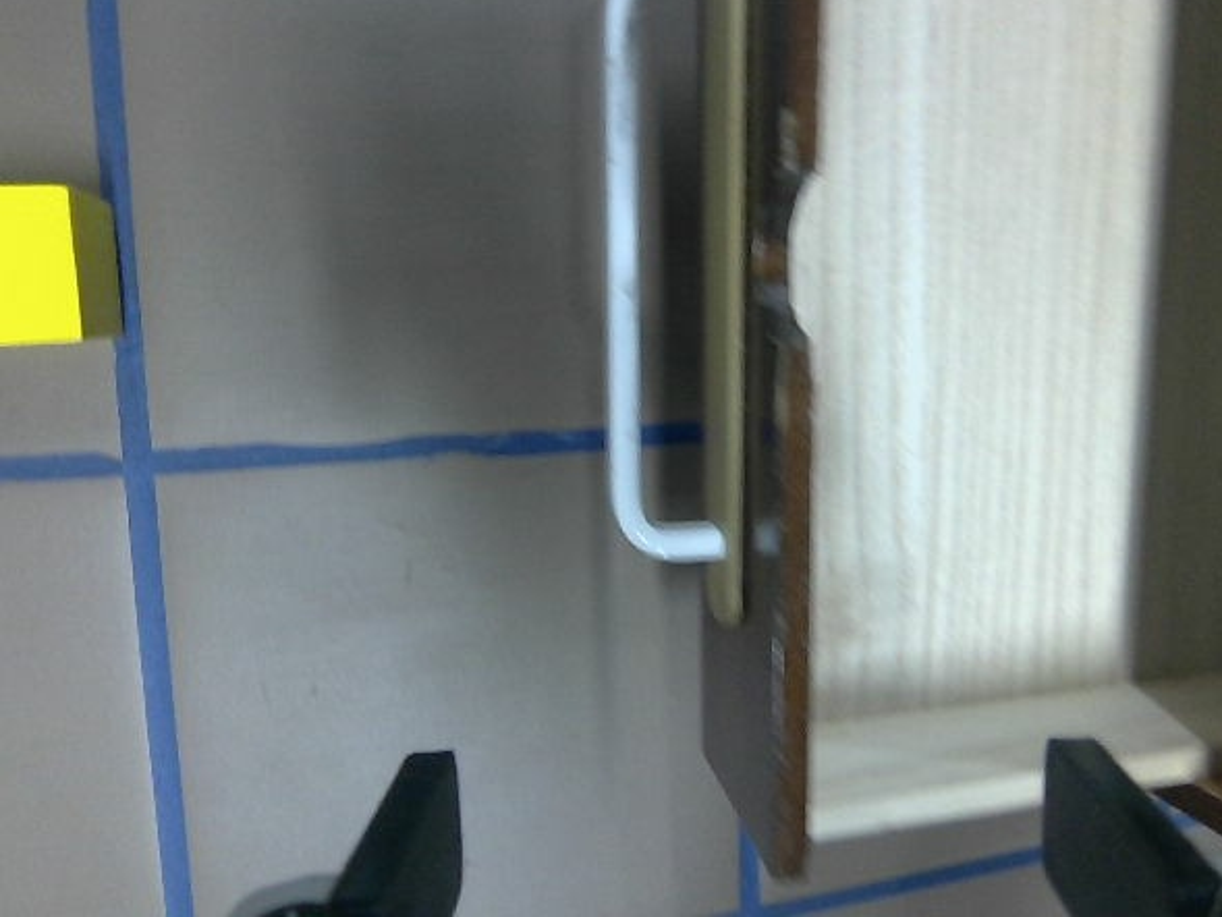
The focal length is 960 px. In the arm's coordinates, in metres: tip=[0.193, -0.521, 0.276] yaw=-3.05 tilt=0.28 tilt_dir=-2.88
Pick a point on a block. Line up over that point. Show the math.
Block: at (57, 231)
Where the gripper would land: (535, 515)
Error right in the picture: about -0.164 m
Error up in the picture: about 0.115 m
Picture right, in the arm's axes = (cos(yaw), sin(yaw)) = (cos(-3.05), sin(-3.05)) = (-0.996, -0.091)
Picture up, in the arm's axes = (-sin(yaw), cos(yaw)) = (0.091, -0.996)
Move = error right * picture right + error up * picture up = -0.164 * (-0.996, -0.091) + 0.115 * (0.091, -0.996) = (0.174, -0.100) m
New position = tip + move = (0.193, -0.521) + (0.174, -0.100) = (0.367, -0.621) m
Length of the move = sqrt(0.174^2 + (-0.100)^2) = 0.201 m
Lined up already (within 0.02 m)? 0.201 >= 0.02, so no
